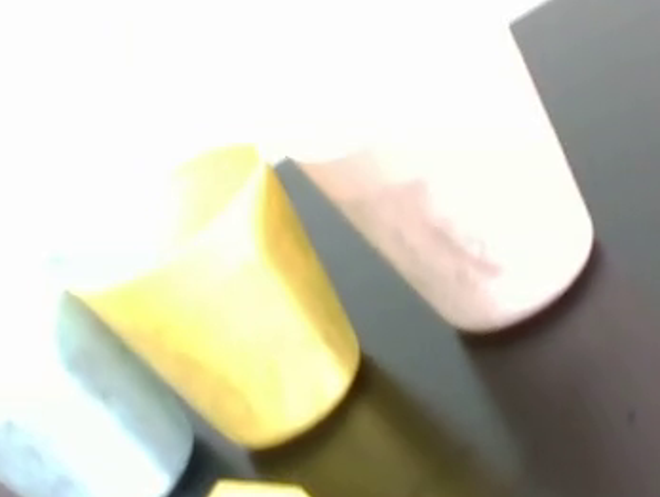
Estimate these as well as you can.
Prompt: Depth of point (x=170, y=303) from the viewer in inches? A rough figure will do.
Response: 12 in

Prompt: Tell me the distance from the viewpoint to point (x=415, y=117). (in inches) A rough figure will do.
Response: 11 in

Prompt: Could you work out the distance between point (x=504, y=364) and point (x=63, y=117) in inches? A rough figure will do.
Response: 14 in

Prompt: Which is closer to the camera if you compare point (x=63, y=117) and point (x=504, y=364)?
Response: point (x=504, y=364)

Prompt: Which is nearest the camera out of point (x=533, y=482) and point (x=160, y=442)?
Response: point (x=533, y=482)

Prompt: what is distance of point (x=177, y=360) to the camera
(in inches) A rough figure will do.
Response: 13 in

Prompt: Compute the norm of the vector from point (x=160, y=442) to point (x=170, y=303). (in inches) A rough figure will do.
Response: 3 in

